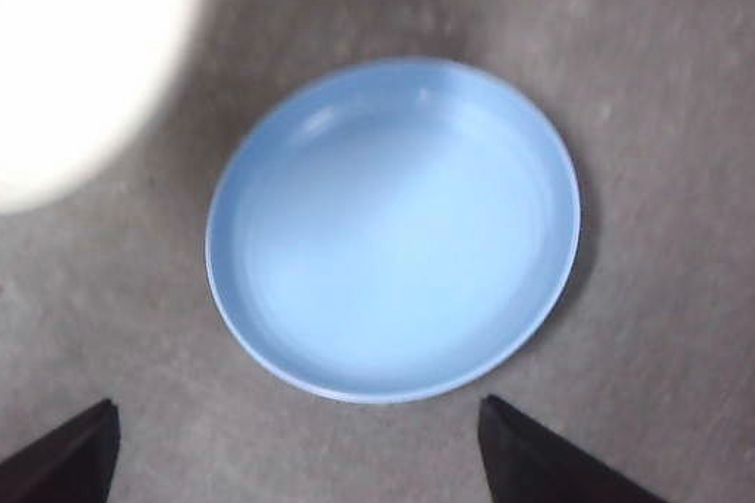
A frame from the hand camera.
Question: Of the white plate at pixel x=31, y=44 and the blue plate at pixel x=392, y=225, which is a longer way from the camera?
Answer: The blue plate is the farther one.

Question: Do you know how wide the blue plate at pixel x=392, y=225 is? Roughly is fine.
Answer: It's about 198 mm across.

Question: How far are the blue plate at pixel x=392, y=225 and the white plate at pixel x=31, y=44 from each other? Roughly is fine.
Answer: The distance is about 205 mm.

